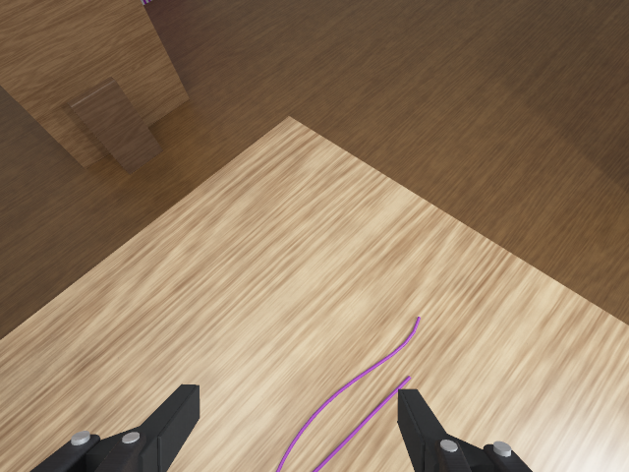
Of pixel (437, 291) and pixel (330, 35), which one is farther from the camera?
pixel (330, 35)
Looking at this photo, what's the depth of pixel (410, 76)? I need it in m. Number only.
2.05
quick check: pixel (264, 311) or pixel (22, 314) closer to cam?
pixel (264, 311)
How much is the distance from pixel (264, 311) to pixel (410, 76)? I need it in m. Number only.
1.99
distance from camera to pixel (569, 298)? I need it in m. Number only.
0.43
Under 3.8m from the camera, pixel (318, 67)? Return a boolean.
True
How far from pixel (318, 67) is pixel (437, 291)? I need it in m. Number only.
2.07
